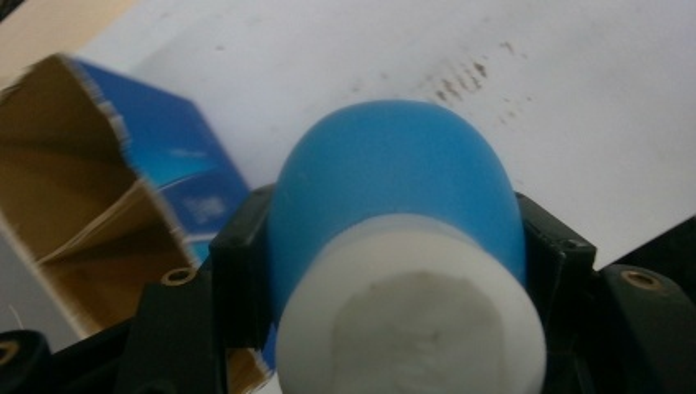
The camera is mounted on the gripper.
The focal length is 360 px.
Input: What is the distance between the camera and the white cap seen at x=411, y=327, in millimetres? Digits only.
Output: 56
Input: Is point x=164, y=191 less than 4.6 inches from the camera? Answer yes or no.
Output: no
